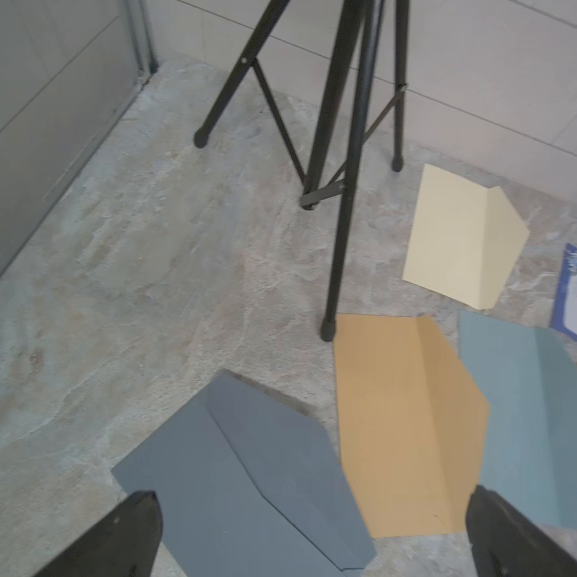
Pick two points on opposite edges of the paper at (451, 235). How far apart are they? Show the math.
True size: about 16.1 cm
Opposite edges: (413, 223), (517, 257)
Size in the image = sqrt((517 - 413)^2 + (257 - 223)^2) = 109 px
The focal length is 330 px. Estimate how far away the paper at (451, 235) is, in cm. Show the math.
Depth = focal length * true size / size in the image = 330 * 16.1 / 109 = 48.7 cm
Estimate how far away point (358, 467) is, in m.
0.33
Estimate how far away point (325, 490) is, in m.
0.32
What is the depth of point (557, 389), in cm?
40.9
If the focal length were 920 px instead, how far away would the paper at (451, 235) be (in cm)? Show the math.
Depth = focal length * true size / size in the image = 920 * 16.1 / 109 = 135.9 cm
